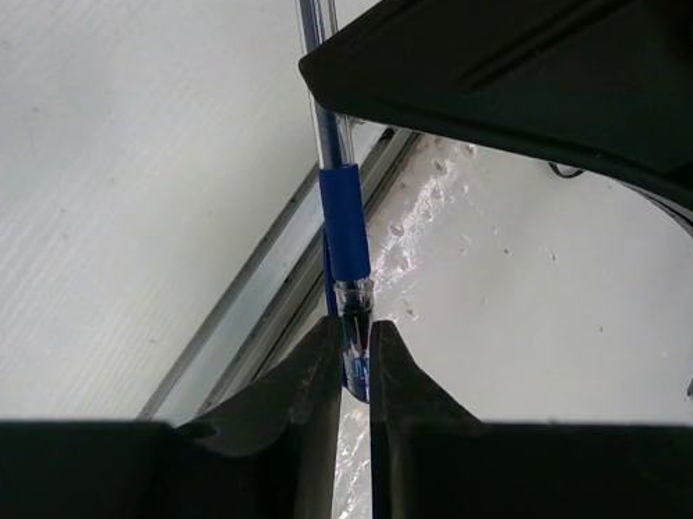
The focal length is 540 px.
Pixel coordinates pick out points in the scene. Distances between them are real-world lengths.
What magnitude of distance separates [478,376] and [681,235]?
321 mm

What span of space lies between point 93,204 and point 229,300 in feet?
0.28

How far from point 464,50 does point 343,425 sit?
292 millimetres

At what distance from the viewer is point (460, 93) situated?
0.358 feet

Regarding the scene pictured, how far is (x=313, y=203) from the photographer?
329 millimetres

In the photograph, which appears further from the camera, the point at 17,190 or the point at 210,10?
the point at 210,10

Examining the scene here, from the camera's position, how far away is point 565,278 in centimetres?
46.3

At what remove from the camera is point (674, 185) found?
3.74 inches

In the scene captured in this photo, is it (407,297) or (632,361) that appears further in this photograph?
(632,361)

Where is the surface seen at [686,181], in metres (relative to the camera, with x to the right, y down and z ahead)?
(0.062, -0.014, 0.095)

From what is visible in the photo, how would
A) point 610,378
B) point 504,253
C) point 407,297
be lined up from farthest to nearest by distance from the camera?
1. point 610,378
2. point 504,253
3. point 407,297

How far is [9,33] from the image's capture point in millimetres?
231

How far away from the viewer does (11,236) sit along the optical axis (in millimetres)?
242

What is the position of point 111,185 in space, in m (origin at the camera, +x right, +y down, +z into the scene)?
(-0.110, -0.035, 0.261)

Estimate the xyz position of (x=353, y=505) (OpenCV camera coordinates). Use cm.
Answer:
(0.5, 17.0, 37.1)

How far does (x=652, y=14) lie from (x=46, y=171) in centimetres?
24.1

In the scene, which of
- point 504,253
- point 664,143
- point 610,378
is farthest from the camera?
point 610,378

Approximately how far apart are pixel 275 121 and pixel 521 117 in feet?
0.70

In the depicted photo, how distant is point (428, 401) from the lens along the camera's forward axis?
87mm

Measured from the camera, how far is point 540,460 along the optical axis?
32 mm

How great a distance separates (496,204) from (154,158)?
0.802 feet

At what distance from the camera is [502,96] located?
10.6 cm
